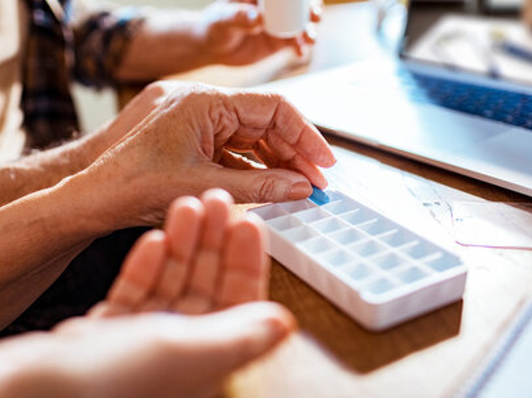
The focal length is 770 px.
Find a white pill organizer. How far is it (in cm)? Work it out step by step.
Location: (363, 260)
Opposite edges: (252, 210), (458, 299)
Span in the image = √((458 − 252)² + (299 − 210)²) = 224 px
True span ≈ 14.0 cm
Depth = focal length × true span ÷ span in the image = 770 × 14.0 ÷ 224 = 48.1 cm
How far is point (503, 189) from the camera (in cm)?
60.4
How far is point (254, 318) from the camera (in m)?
0.415
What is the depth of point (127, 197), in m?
0.541
